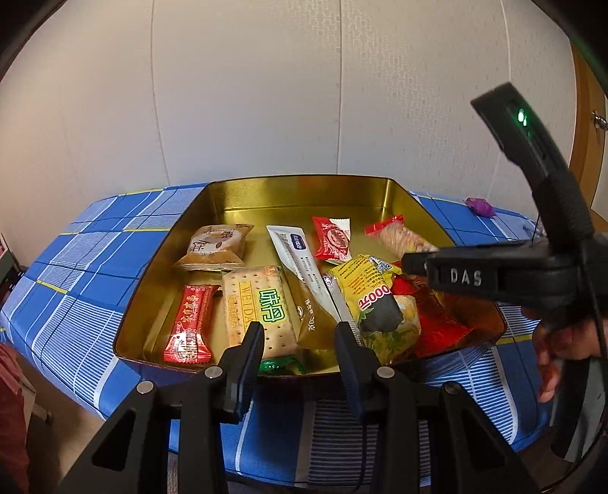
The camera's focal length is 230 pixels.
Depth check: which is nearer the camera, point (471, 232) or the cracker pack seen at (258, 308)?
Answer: The cracker pack seen at (258, 308) is the nearer one.
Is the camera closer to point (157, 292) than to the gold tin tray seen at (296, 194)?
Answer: yes
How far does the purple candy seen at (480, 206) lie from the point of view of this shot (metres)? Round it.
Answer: Its depth is about 0.34 metres.
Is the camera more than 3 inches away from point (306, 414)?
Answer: yes
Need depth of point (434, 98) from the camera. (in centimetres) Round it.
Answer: Point (434, 98) sits about 31 centimetres away.
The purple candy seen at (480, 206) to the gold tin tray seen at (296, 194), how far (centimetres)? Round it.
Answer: Around 34 centimetres, point to point.
